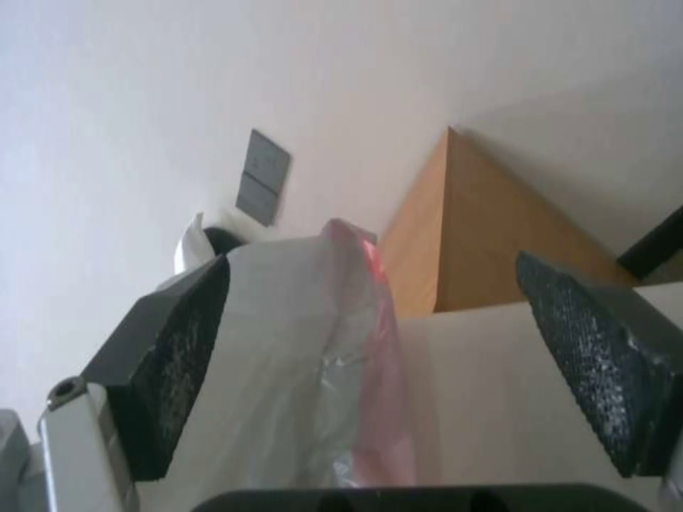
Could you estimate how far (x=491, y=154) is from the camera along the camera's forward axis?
1.961 ft

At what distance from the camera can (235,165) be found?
30.02 inches

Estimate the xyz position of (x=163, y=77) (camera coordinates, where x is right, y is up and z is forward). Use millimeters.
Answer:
(-364, 274, 698)

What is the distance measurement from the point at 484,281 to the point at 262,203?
0.531 meters

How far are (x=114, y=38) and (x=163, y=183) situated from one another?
0.253 m

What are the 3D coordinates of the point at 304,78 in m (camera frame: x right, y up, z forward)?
(-0.070, 0.241, 0.622)

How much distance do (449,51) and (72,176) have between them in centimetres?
96.2

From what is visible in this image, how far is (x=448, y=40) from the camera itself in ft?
1.742

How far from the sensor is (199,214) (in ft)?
2.712

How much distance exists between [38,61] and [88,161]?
18.4 centimetres

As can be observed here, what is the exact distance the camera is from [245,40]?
61.2 cm

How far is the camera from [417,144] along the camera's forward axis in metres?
0.628

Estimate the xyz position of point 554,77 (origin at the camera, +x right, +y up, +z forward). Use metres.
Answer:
(0.320, 0.204, 0.518)

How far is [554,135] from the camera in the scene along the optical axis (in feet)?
1.832

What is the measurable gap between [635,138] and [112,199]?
113.8 cm

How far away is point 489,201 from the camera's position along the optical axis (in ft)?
1.715

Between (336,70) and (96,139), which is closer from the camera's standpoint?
(336,70)

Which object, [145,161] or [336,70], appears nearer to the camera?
[336,70]

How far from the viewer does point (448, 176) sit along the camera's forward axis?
0.511 m

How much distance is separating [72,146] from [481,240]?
3.173 feet
